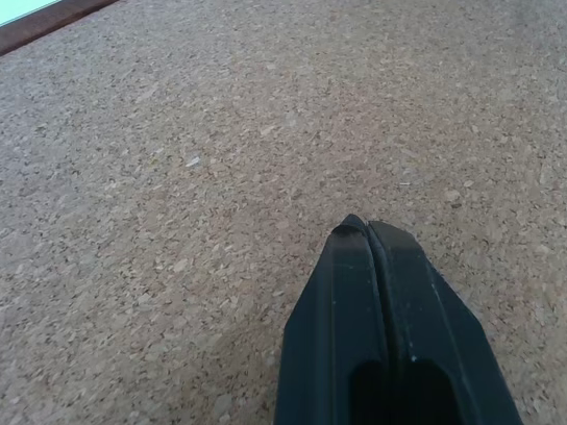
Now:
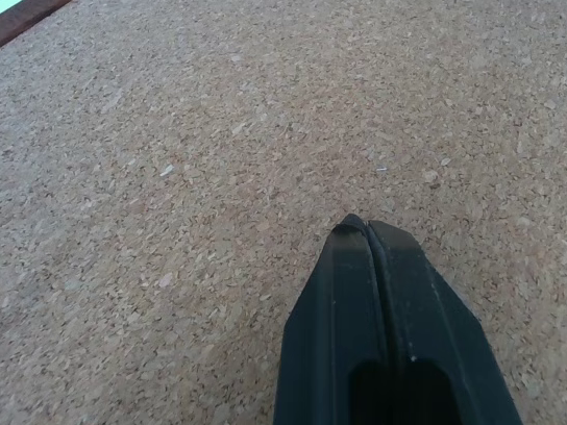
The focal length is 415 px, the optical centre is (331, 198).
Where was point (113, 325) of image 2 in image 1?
[122, 303]
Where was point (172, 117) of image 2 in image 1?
[204, 113]
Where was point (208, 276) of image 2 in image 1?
[223, 266]
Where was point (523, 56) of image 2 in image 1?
[550, 95]
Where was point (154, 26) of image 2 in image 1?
[196, 30]
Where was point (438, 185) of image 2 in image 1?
[459, 205]
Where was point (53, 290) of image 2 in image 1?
[68, 262]
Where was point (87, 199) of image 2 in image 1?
[111, 180]
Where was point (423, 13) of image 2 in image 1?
[455, 45]
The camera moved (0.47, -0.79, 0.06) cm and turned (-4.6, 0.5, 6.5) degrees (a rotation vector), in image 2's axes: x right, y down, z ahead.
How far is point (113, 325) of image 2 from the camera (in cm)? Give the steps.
Match in image 1: (122, 303)
Lens distortion: small
Corrected for the turn = (122, 303) rotated by (4.6, -0.5, -6.5) degrees = (133, 291)
Shift in y = 291 − 325 = -34 px
Pixels from centre = 291 − 198 = 93 px
Depth = (focal length × move down − pixels from centre × move ahead) ÷ shift = (415 × (-0.79) − 93 × 0.06) ÷ (-34) = (-327.85 − 5.58) ÷ (-34) = -333.43 ÷ (-34) = 9.8 cm
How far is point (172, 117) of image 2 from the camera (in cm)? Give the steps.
Match in image 1: (204, 113)
Lens distortion: small
Corrected for the turn = (204, 113) rotated by (4.6, -0.5, -6.5) degrees = (187, 93)
Shift in y = 93 − 117 = -24 px
Pixels from centre = 93 − 198 = -105 px
Depth = (focal length × move down − pixels from centre × move ahead) ÷ shift = (415 × (-0.79) − (-105) × 0.06) ÷ (-24) = (-327.85 − (-6.3)) ÷ (-24) = -321.55 ÷ (-24) = 13.4 cm
